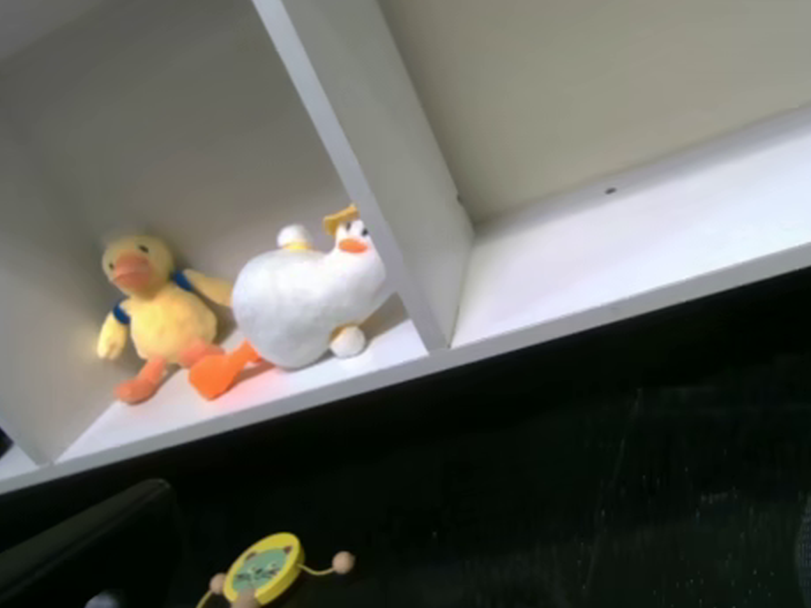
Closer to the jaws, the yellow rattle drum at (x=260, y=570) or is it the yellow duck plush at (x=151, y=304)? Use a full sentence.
Measured against the yellow rattle drum at (x=260, y=570) and the yellow duck plush at (x=151, y=304), the gripper tips sit closer to the yellow rattle drum.
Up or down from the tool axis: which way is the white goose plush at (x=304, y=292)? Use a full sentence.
To aim directly at the white goose plush at (x=304, y=292), the end effector must shift, in its own frame, down.
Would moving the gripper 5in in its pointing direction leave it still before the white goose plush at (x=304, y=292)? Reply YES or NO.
YES
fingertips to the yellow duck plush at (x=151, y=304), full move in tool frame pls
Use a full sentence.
The hand-frame displacement from the fingertips to the yellow duck plush at (x=151, y=304) is 9.6in to the left, 5.0in down and 12.8in forward.
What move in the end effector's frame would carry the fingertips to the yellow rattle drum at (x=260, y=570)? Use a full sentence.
The TCP reaches the yellow rattle drum at (x=260, y=570) after a tool-frame translation of 4.7in to the left, 8.6in down and 6.3in forward.
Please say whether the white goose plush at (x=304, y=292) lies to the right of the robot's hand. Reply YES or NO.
NO
